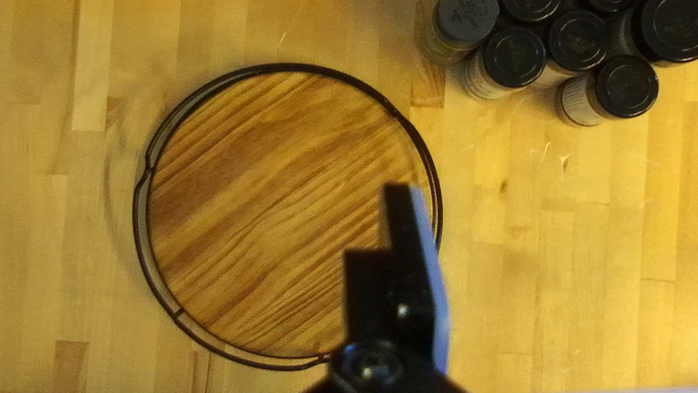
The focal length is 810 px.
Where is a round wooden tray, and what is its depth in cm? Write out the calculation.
Position in the image: (276, 152)
Endpoints: (172, 317), (380, 94)
Apparent size = sqrt((380 - 172)^2 + (317 - 94)^2) = 305 px
Real size ≈ 24.5 cm
Distance from the camera = focal length * real size / apparent size = 810 * 24.5 / 305 = 65.1 cm
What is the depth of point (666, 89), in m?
0.668
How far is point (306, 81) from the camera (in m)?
0.650
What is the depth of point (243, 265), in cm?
64.7
